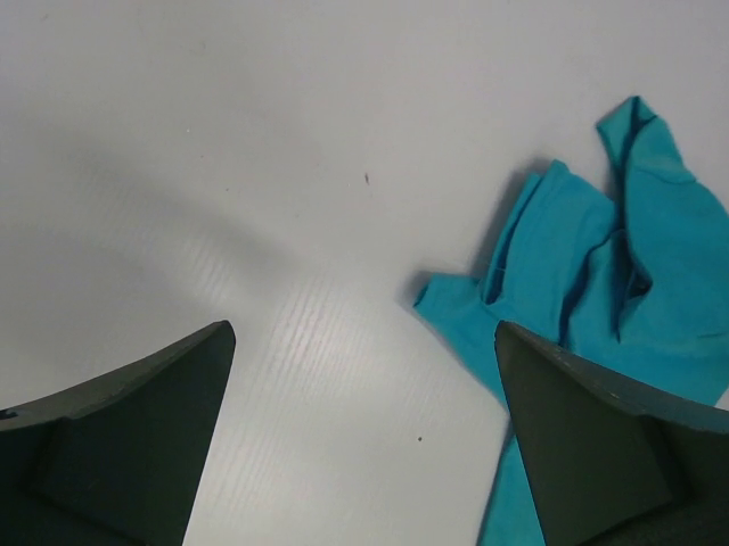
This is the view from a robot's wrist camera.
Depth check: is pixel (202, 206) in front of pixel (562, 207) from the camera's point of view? yes
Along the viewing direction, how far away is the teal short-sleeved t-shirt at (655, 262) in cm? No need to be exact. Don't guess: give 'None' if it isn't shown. 36 centimeters
